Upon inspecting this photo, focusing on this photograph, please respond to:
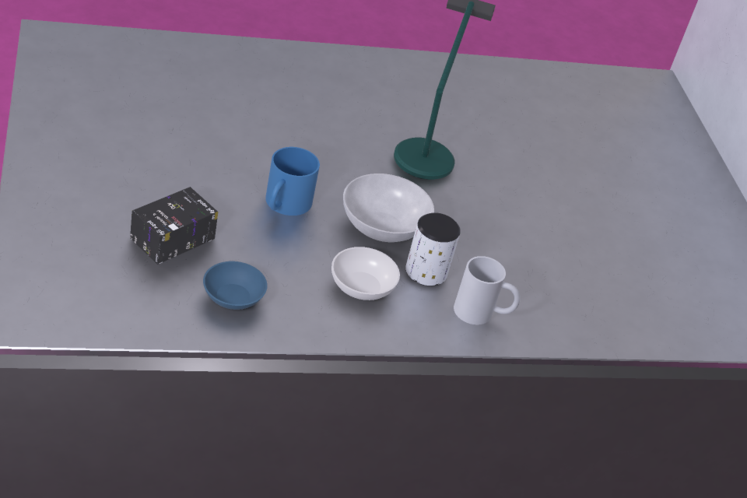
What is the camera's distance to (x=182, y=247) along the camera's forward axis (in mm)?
2037

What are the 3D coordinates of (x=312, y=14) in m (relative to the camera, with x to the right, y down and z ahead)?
(-0.198, -0.759, 3.945)

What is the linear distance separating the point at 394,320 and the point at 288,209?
0.983 feet

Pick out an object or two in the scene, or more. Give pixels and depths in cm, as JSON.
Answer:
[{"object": "mug", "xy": [292, 180], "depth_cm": 212.0}, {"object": "bowl", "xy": [365, 273], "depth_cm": 208.7}]

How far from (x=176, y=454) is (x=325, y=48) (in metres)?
1.333

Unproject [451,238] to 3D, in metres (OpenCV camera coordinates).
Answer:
(0.130, -0.018, 2.034)

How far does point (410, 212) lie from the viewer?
87.22 inches

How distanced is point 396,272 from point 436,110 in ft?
1.130

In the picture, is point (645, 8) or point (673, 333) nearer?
point (673, 333)

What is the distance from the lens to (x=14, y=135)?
86.53 inches

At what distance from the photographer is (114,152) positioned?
2.215 meters

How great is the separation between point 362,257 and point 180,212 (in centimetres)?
31.8

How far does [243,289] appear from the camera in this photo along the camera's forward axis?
6.572ft

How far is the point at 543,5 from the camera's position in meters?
4.274

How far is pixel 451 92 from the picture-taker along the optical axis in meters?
2.566

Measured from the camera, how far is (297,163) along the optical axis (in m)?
2.197

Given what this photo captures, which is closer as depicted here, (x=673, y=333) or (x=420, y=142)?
(x=673, y=333)

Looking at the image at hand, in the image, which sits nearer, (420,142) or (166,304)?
(166,304)
